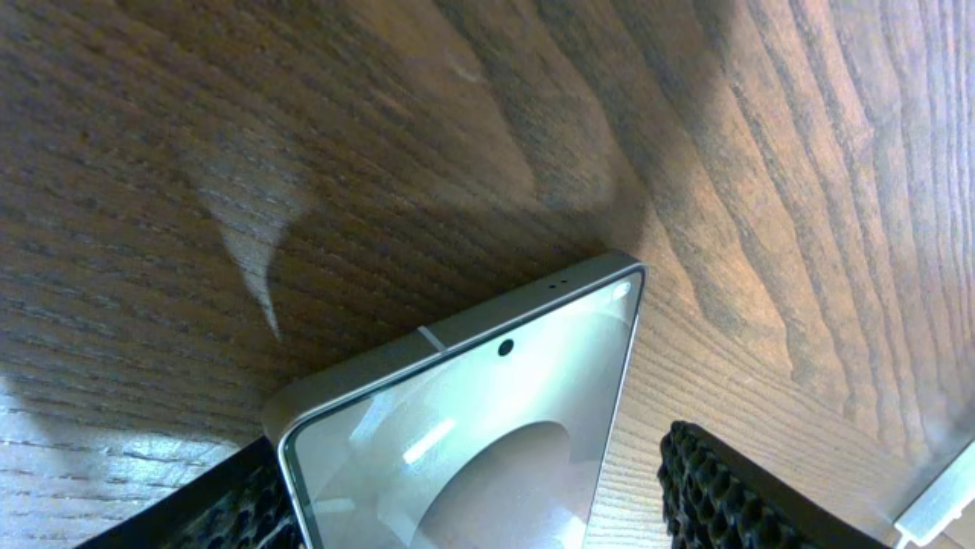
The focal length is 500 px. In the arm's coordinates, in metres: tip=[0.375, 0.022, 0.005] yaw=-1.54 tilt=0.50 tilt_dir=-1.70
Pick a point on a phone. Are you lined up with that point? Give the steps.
Phone: at (442, 436)
Going straight down, the gripper lands at: (477, 434)
Error right in the image ≈ -0.007 m
Error up in the image ≈ 0.004 m
Image right, in the arm's axes = (cos(yaw), sin(yaw)) = (cos(-1.54), sin(-1.54)) = (0.031, -1.000)
Image up, in the arm's axes = (-sin(yaw), cos(yaw)) = (1.000, 0.031)
Move = error right × image right + error up × image up = -0.007 × (0.031, -1.000) + 0.004 × (1.000, 0.031) = (0.004, 0.007) m
Goal = tip + move = (0.375, 0.022) + (0.004, 0.007) = (0.379, 0.029) m
Distance to move = √(0.004² + 0.007²) = 0.008 m
Lined up (within 0.02 m)? 0.008 < 0.02, so yes
